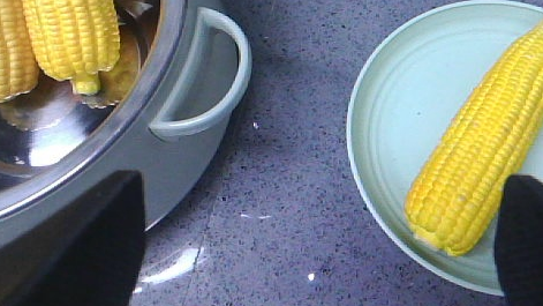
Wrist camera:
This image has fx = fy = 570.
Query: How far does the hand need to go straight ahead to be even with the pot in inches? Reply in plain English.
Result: 9.4 inches from the fingertips.
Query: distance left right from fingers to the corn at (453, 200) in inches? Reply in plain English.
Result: Should be 3.0 inches right.
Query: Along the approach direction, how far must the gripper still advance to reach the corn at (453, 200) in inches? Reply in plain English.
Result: Roughly 7.2 inches ahead of the tips.
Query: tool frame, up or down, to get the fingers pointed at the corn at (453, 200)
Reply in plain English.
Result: Go down.
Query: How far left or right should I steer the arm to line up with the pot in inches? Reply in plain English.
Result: Estimate: 7.5 inches left.
